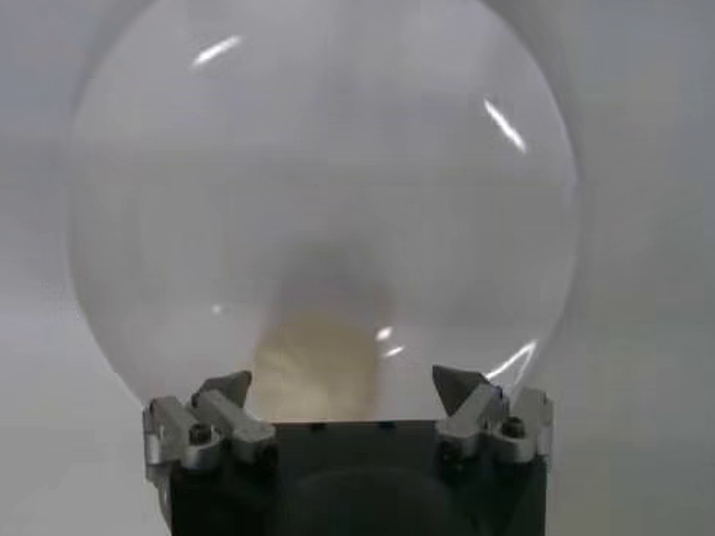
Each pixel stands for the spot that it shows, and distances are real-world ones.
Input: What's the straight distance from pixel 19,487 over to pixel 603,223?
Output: 43.5 cm
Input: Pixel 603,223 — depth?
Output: 34.4 cm
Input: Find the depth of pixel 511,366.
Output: 33.4 cm
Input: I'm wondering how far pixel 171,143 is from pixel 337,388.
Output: 19.1 cm
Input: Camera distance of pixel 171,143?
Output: 29.3 cm
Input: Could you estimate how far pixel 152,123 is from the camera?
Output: 28.7 cm
